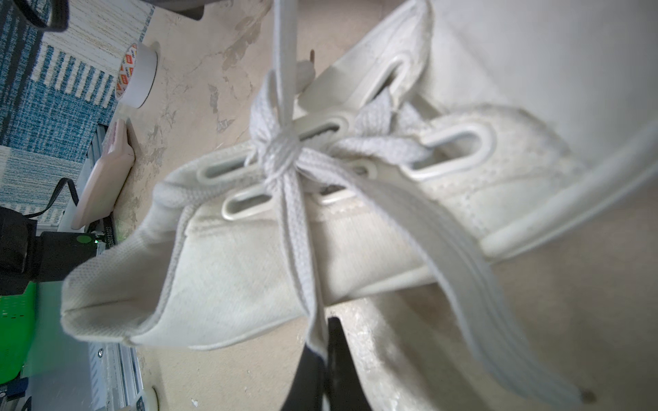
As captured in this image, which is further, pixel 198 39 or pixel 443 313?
pixel 198 39

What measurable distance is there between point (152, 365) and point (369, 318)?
0.815 feet

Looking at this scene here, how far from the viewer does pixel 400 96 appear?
0.077m

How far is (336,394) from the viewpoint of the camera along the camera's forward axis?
0.197 ft

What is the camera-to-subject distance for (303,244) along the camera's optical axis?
0.258 feet

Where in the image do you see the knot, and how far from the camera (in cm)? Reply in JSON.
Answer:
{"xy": [283, 149], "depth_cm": 8.0}

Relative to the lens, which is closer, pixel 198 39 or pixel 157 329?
pixel 157 329

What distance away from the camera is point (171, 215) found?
8.9 centimetres

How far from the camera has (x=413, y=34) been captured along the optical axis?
0.256 ft

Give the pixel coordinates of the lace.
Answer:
(302,228)

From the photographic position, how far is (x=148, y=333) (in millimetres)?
89

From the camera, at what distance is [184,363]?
20.2cm

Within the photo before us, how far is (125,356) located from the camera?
27.1 centimetres

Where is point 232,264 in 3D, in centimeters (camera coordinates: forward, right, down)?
(8.4, -3.4, 2.1)

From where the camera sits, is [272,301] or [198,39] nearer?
[272,301]

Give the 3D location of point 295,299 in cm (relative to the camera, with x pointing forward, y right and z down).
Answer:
(8.5, -1.1, 3.3)

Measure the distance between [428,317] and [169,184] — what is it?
0.120 meters

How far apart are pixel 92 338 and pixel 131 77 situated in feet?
1.376

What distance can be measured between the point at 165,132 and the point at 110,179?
11.5 centimetres
